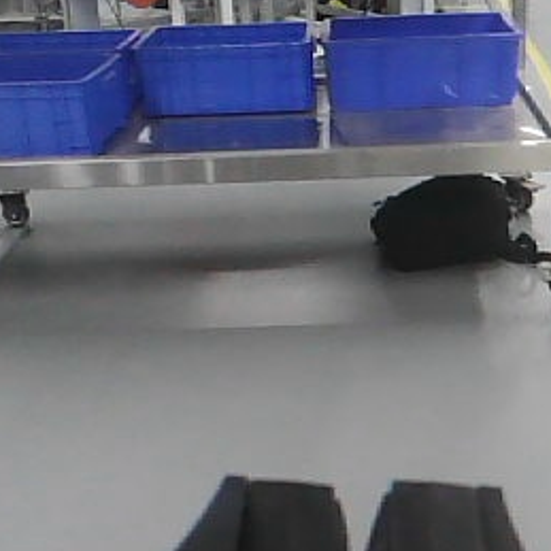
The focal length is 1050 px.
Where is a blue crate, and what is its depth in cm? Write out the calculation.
Pixel: (454, 60)
Opposite edges: (329, 65), (518, 57)
Size in the image = √((518 − 329)² + (65 − 57)²) = 189 px
Real size ≈ 42.7 cm
Depth = focal length × real size / size in the image = 1050 × 42.7 / 189 = 237.2 cm
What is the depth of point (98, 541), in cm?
161.9
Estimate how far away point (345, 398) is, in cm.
198.3
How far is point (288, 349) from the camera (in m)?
2.173
